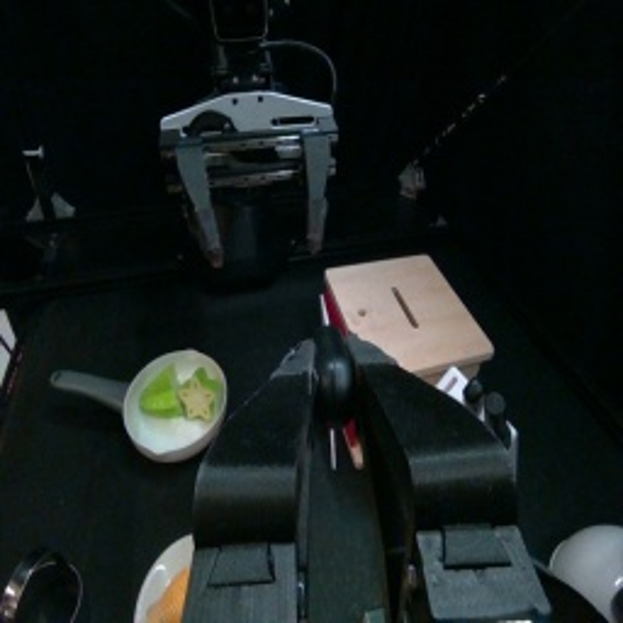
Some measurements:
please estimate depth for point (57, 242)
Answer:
approximately 77.7 centimeters
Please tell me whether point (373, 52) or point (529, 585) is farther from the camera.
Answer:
point (373, 52)
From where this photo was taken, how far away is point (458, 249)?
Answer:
approximately 84.7 centimeters
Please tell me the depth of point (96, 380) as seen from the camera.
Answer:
approximately 51.2 centimeters
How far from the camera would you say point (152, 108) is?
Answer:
approximately 81.1 centimeters
